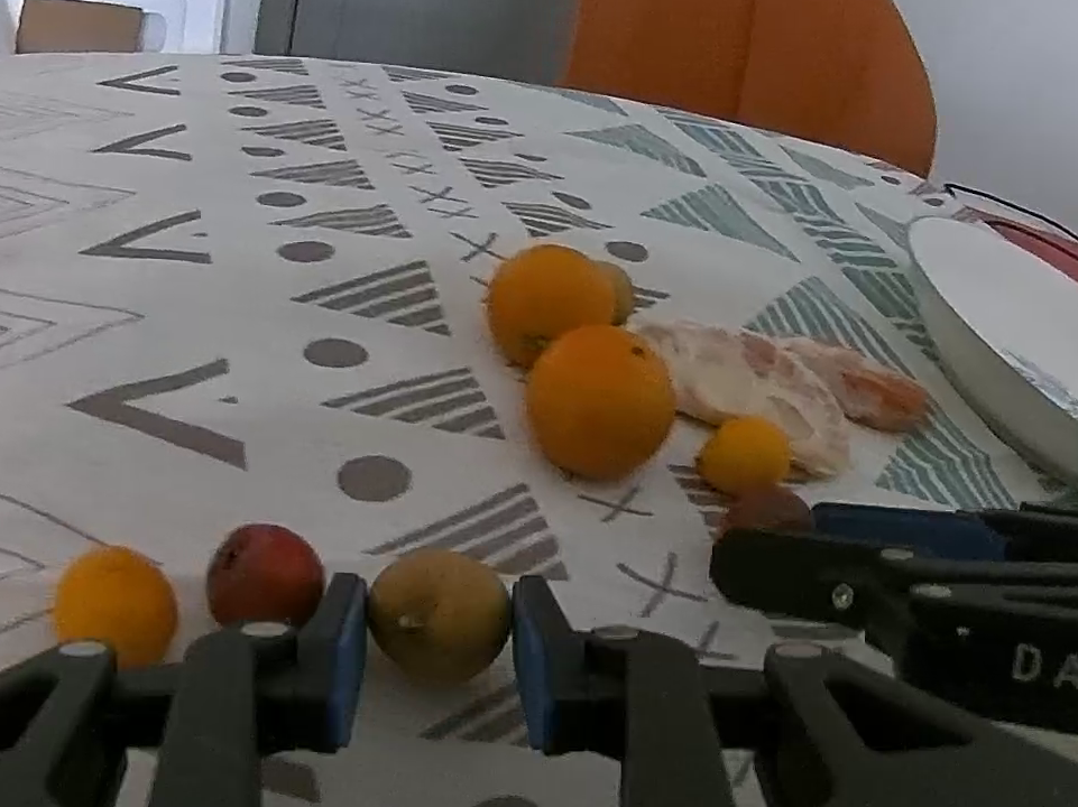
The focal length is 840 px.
To grab the small orange fruit at pixel x=598, y=390 from the side while staying clear of the red fruit at pixel x=261, y=572, approach from its right or left side, camera's view?
Right
If the small yellow fruit at pixel x=747, y=451 and the red fruit at pixel x=261, y=572 traded places, would the red fruit at pixel x=261, y=572 then be on the left or right of the small yellow fruit at pixel x=747, y=451 in the photo?
Right
In which direction, right or left, would the small yellow fruit at pixel x=747, y=451 travel across the frame if it were taken away from the middle?
Right
